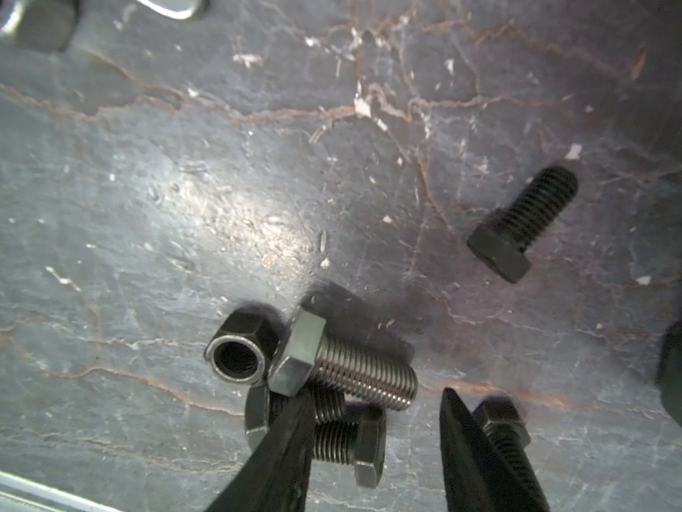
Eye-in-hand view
Input: If this picture were rotated 90 degrees clockwise, which of the grey screw at (347, 367) or the black hex-head screw at (530, 220) would be further left?
[1] the black hex-head screw
[2] the grey screw
Output: [2]
Input: With a gradient filter shading the lower part of the frame, which of the grey screw at (347, 367) or the black hex-head screw at (530, 220) receives heavier shading?
[1] the black hex-head screw
[2] the grey screw
Output: [2]
Input: Which direction in the camera image, right or left, would you advise sending the gripper so it ends up nearer the black nut at (242, 347)?
[1] right
[2] left
Output: [2]
Input: With a barrier placed midway between the black nut at (242, 347) and the grey screw at (347, 367), which side of it in the image, right or left, would the arm reach to grab the grey screw at (347, 367)?
[1] left
[2] right
Output: [2]
Input: Of the gripper's right or left sides in the wrist camera view, which one lacks the black hex-head screw at (530, 220)?
[1] left
[2] right
Output: [1]
Input: If the arm must stay on the far side of the grey screw at (347, 367) from the black hex-head screw at (530, 220), which side of the grey screw at (347, 367) should it be on, right or left?
[1] right
[2] left
Output: [2]
